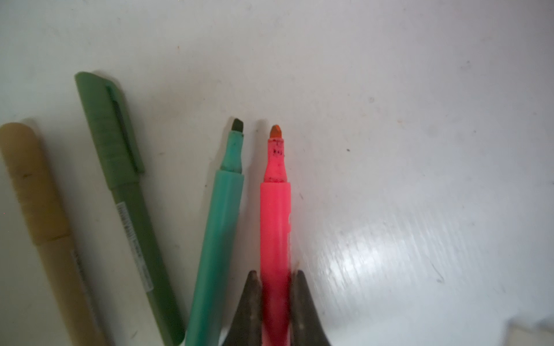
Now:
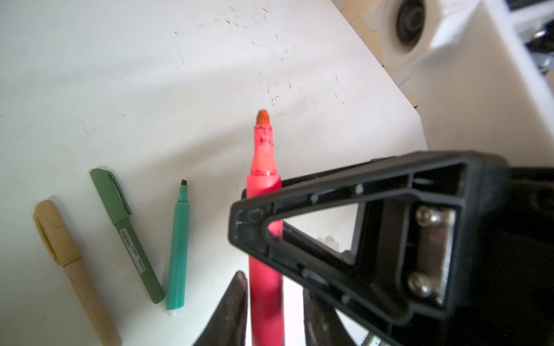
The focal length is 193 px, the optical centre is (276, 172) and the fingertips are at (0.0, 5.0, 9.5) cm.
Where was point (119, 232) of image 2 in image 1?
[117, 207]
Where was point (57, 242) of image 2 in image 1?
[24, 204]
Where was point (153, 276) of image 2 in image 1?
[170, 296]
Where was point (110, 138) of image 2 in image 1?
[119, 10]
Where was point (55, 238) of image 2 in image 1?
[21, 196]
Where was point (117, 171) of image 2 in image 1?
[124, 84]
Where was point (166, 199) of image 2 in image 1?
[205, 153]
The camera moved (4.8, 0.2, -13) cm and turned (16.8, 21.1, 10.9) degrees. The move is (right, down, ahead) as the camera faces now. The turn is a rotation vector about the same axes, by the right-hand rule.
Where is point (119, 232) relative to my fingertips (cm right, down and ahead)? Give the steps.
Same point in image 1: (117, 207)
Lens distortion: small
With the camera's turn undone = (117, 207) rotated by (-16.8, -21.1, -10.9) degrees = (-99, 386)
Disparity in x = -99 − 119 = -218 px
Pixels from centre = -99 − 276 = -375 px
Depth = (focal length × move right − pixels from centre × move ahead) / disparity = (193 × 4.8 − (-375) × (-13)) / (-218) = (926.4 − 4875) / (-218) = -3948.6 / (-218) = 18.1 cm
Right of the camera ≈ -14.7 cm
Down from the camera ≈ 5.3 cm
From the fingertips = (right, down, depth) − fingertips = (-14.7, 5.3, 18.1) − (0.0, 5.0, 9.5) = (-14.7, 0.3, 8.6) cm
If I closed now, would that point be between the fingertips? no
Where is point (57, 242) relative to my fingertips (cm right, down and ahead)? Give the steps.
Same point in image 1: (24, 204)
Lens distortion: small
With the camera's turn undone = (24, 204) rotated by (-16.8, -21.1, -10.9) degrees = (-531, 520)
Disparity in x = -531 − 57 = -588 px
Pixels from centre = -531 − 276 = -807 px
Depth = (focal length × move right − pixels from centre × move ahead) / disparity = (193 × 4.8 − (-807) × (-13)) / (-588) = (926.4 − 10491) / (-588) = -9564.6 / (-588) = 16.3 cm
Right of the camera ≈ -18.5 cm
Down from the camera ≈ 5.6 cm
From the fingertips = (right, down, depth) − fingertips = (-18.5, 5.6, 16.3) − (0.0, 5.0, 9.5) = (-18.5, 0.6, 6.8) cm
If I closed now, would that point be between the fingertips? no
